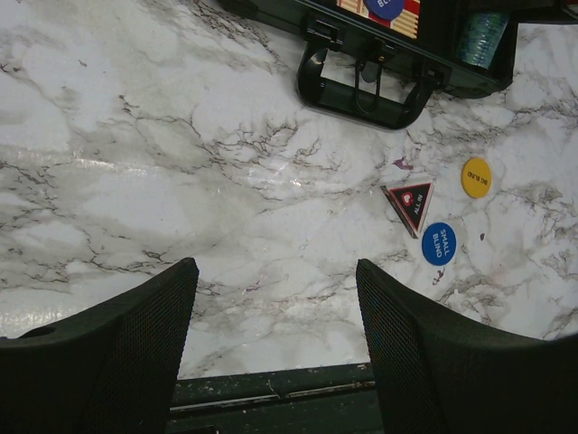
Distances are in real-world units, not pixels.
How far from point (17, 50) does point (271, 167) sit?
200mm

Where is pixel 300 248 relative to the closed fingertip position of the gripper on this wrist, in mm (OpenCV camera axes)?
(14, 6, 181)

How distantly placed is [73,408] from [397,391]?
0.244 feet

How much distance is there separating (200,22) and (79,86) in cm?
10.9

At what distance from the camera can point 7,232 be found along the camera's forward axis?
24.1 cm

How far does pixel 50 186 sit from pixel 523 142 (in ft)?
1.72

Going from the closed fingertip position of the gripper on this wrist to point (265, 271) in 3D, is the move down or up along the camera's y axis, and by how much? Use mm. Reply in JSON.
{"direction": "down", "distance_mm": 26}

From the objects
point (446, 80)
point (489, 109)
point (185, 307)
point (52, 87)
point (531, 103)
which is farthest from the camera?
point (531, 103)

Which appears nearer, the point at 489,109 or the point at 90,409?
the point at 90,409

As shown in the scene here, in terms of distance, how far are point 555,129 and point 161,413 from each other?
1.918 ft

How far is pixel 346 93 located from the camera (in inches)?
12.69

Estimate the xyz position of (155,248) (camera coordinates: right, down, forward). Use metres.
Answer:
(-0.108, 0.021, 0.280)

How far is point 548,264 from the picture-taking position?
48.3 centimetres

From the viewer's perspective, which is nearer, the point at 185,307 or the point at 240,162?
the point at 185,307

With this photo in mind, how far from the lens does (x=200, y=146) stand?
29.3cm

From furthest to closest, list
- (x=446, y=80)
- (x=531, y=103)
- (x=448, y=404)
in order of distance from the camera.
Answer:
(x=531, y=103) → (x=446, y=80) → (x=448, y=404)

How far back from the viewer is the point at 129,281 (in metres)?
0.27

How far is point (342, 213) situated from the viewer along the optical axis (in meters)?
0.35

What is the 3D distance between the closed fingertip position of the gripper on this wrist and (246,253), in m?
0.16

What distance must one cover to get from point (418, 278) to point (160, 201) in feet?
0.92

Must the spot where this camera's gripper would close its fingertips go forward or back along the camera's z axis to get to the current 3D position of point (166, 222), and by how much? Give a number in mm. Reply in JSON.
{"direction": "forward", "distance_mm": 134}

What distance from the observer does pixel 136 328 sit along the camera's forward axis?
0.300 feet

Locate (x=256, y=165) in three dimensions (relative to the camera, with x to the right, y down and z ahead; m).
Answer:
(-0.031, -0.050, 0.312)

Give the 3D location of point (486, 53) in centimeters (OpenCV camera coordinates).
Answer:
(19.9, -17.1, 35.9)

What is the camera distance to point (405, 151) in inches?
14.91

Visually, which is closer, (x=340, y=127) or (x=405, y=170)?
(x=340, y=127)

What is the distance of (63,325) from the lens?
0.268 feet
